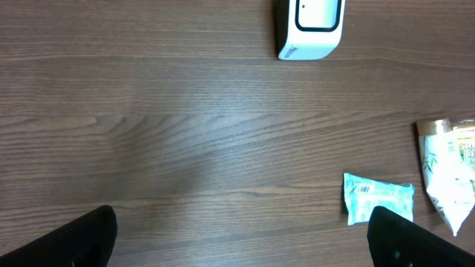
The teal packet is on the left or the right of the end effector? right
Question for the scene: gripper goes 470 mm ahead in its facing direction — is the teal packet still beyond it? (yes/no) No.
